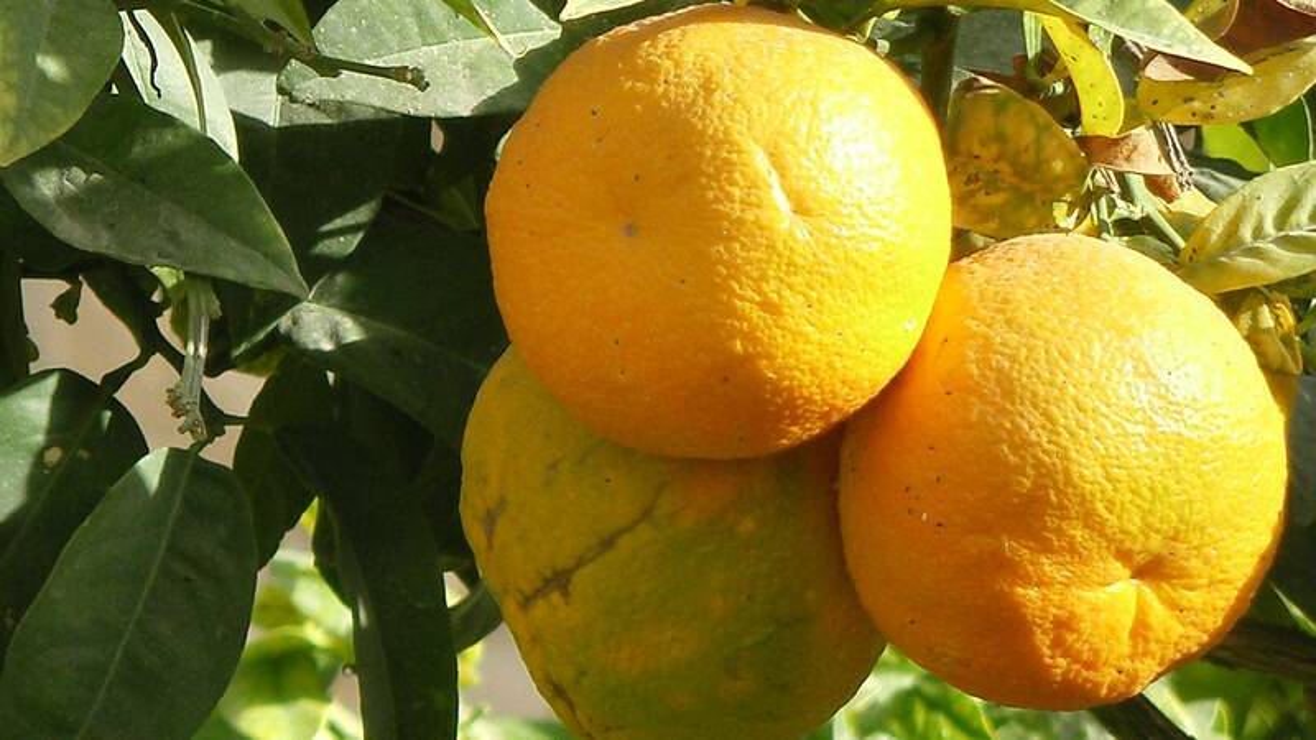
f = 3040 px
The yellowing leaf at (x=1009, y=161) sits 541 mm from the camera.
Weighing the ripe orange at (x=1065, y=479) against the leaf stem at (x=194, y=357) for camera distance, the nearer is the ripe orange.
The range from the camera to the twig at (x=938, y=58) is 556 mm.
In this image, the depth of the spot at (x=148, y=138) is roughly 571 mm.
Of the spot at (x=408, y=362) and the spot at (x=852, y=109), the shallower in depth is the spot at (x=852, y=109).
The camera sees the spot at (x=1221, y=403) at a depth of 512 mm.
